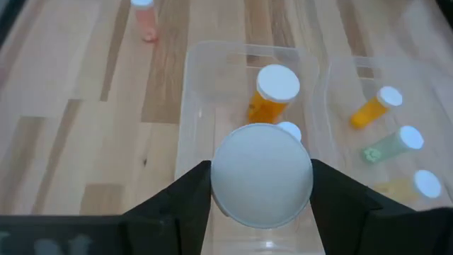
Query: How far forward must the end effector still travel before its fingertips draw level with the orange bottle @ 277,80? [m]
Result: Approximately 0.143 m.
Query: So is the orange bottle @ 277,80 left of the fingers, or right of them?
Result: For the orange bottle @ 277,80, it's right.
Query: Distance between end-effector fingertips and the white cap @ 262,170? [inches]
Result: 0.5 in from the fingertips.
